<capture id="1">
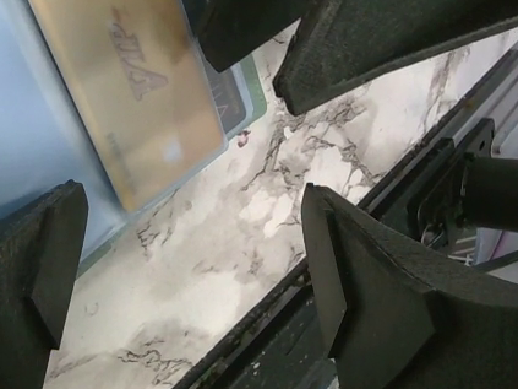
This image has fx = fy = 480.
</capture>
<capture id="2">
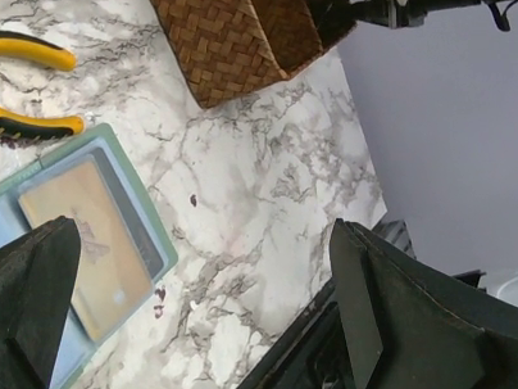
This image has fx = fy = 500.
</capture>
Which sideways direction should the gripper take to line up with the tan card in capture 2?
Left.
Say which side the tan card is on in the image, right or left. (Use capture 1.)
Left.
